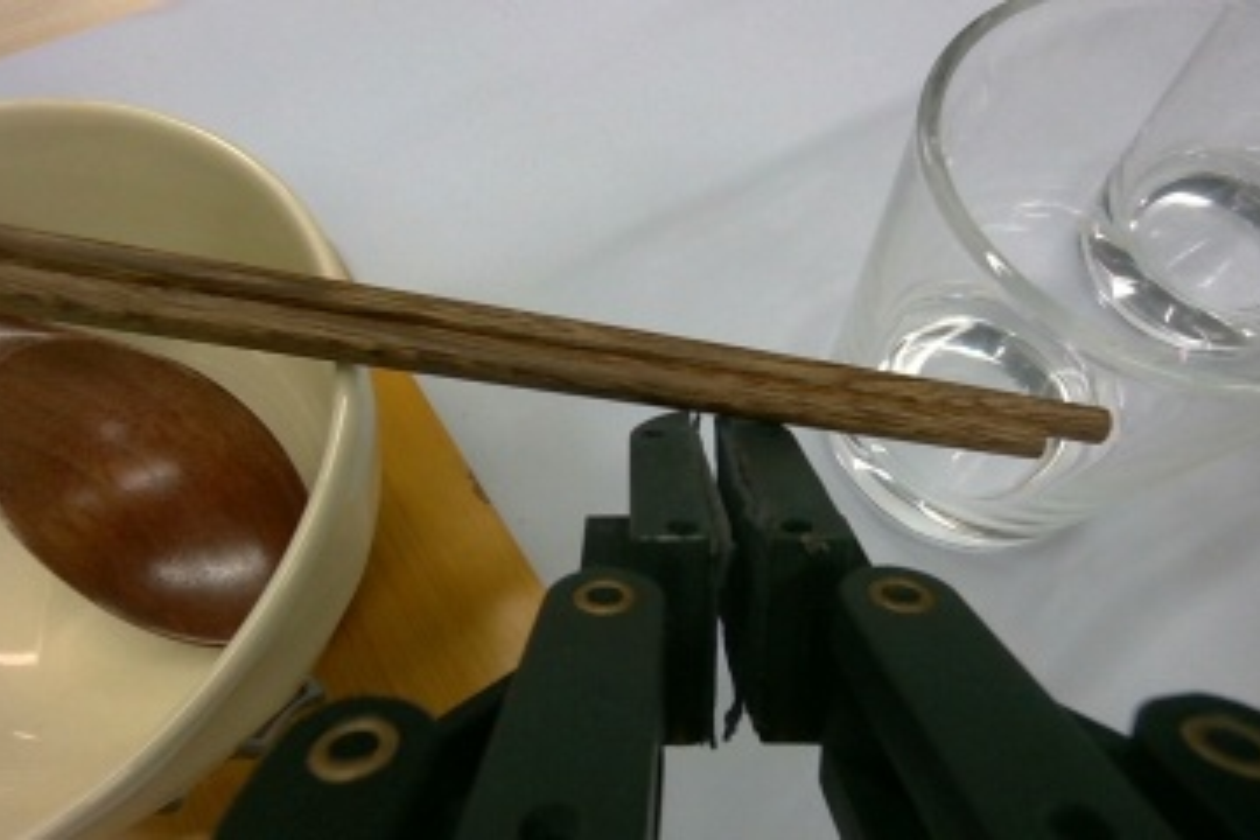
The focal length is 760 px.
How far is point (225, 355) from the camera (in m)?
0.153
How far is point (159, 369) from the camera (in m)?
0.135
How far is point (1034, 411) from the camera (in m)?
0.108
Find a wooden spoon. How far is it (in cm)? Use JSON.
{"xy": [134, 470], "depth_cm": 12.9}
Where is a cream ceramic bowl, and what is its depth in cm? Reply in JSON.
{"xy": [75, 715], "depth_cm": 14.0}
